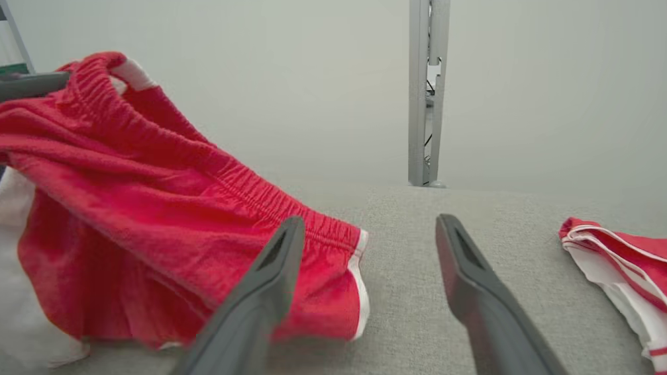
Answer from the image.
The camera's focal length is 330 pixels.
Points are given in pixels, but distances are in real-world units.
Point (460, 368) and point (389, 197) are 23 cm apart.
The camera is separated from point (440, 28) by 51 cm.
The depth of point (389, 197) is 40 cm.
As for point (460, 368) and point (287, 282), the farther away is point (460, 368).
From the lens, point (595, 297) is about 23 cm away.
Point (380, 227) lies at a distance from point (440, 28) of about 37 cm.
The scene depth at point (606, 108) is 51 cm.
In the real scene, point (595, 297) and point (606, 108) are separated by 45 cm, point to point.
